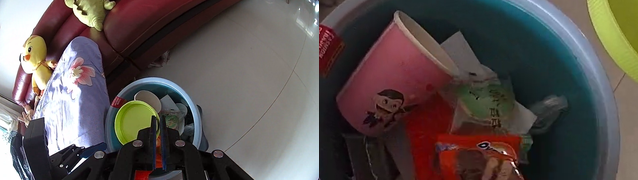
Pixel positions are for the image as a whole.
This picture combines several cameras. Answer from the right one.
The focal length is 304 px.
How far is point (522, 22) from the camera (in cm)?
24.2
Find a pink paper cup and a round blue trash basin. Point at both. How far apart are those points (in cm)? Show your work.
Pink paper cup: at (389, 85), depth ≈ 21.1 cm
Round blue trash basin: at (602, 92), depth ≈ 21.4 cm
Gap across the image ≈ 15.7 cm
Depth gap = 21.4 − 21.1 = 0.3 cm
Distance = √(gap across the image² + depth gap²) = √(15.7² + 0.3²) = 15.7 cm
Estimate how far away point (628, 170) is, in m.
0.683
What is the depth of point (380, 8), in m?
0.211
